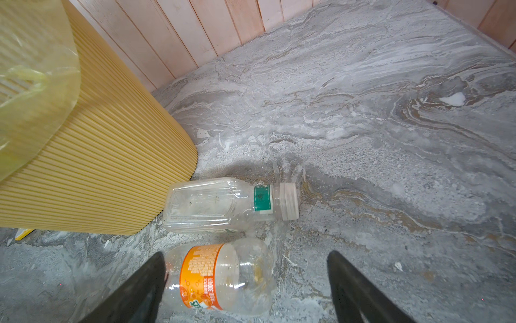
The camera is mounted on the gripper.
Tell me how long the white-capped bottle at pixel 217,204 is, end to end. (Unit: inches)
~6.4 inches

Tell me the distance between the white-capped bottle at pixel 217,204 and the yellow lattice bin at pixel 94,184. (Unit: inches)
~5.8 inches

